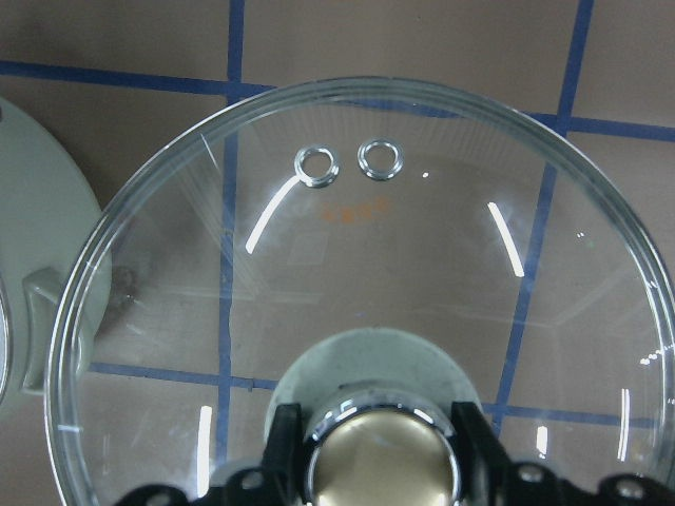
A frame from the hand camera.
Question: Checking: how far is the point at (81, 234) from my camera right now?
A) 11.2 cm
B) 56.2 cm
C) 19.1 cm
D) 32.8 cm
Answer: D

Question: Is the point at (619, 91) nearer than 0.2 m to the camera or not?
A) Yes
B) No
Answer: B

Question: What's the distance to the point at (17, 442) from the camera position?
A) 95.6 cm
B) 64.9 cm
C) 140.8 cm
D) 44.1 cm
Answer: D

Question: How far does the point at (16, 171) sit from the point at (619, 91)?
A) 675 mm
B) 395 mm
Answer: B

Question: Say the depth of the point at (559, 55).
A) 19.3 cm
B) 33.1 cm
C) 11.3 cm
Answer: B

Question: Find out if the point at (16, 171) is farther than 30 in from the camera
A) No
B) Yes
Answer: A

